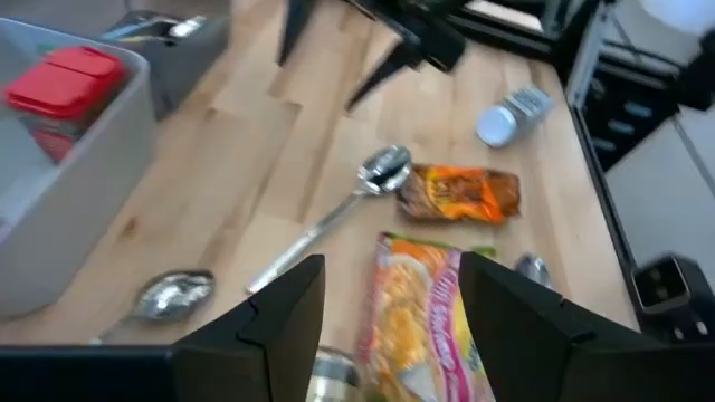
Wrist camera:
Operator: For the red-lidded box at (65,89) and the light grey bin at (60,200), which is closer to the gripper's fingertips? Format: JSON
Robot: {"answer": "light grey bin"}
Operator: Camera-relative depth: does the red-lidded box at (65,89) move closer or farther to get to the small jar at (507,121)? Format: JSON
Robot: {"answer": "farther"}
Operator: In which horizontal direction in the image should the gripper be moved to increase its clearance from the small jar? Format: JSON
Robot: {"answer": "left"}
